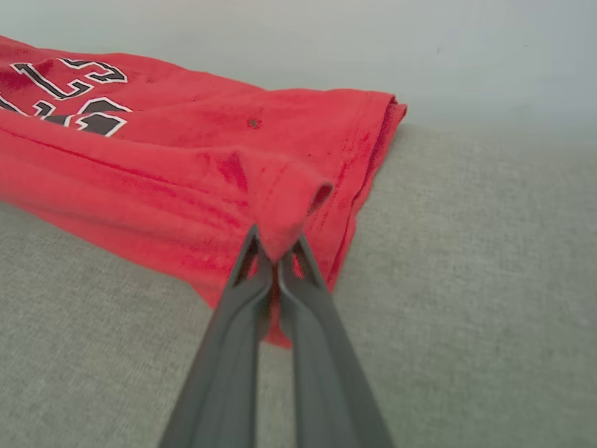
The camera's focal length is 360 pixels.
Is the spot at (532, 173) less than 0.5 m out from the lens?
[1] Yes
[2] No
1
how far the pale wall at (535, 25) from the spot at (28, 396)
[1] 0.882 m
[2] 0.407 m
2
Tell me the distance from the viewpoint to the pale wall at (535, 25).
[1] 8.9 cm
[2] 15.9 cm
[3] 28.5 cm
3
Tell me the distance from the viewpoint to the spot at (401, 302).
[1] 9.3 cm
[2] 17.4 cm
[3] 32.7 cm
2
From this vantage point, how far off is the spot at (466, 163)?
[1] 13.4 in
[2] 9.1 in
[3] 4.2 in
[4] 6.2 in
2
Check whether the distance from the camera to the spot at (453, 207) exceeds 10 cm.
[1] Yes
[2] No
1
